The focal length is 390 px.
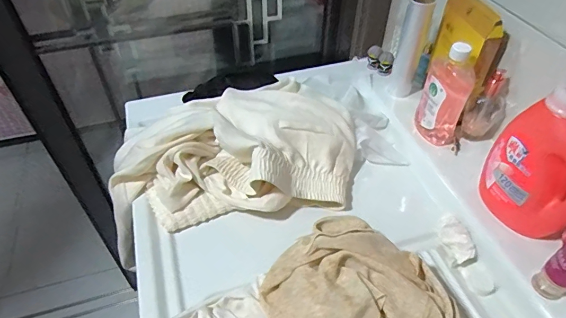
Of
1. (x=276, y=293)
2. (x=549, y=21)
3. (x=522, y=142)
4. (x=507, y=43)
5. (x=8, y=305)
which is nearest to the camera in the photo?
(x=276, y=293)

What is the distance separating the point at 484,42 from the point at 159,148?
54.2cm

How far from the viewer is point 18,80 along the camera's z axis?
2.221 feet

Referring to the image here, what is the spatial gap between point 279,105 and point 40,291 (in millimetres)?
1306

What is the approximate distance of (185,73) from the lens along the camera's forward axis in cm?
89.8

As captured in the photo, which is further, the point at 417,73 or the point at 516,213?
the point at 417,73

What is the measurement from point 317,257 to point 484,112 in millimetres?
432

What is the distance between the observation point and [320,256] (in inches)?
18.84

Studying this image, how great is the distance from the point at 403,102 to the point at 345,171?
24.4cm

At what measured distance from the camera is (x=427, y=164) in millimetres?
726

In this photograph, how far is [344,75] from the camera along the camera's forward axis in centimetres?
83.6

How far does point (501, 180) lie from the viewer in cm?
57.6

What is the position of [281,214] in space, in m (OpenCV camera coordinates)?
(-0.002, 0.089, 0.623)

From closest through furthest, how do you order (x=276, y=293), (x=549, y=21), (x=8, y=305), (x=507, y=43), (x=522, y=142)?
1. (x=276, y=293)
2. (x=522, y=142)
3. (x=507, y=43)
4. (x=549, y=21)
5. (x=8, y=305)

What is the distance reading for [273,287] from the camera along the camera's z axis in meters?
0.472

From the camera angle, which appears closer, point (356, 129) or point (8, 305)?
point (356, 129)

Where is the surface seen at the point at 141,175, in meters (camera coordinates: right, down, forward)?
(-0.226, 0.026, 0.620)

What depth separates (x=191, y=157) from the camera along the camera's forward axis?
65.4cm

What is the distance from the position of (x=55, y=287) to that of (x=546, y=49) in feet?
5.396

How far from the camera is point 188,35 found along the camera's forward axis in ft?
2.890

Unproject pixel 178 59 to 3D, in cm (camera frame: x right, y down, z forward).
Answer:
(-23.4, -22.5, 87.7)

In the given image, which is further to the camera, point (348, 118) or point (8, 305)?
point (8, 305)

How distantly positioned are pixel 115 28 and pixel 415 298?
71.1 centimetres
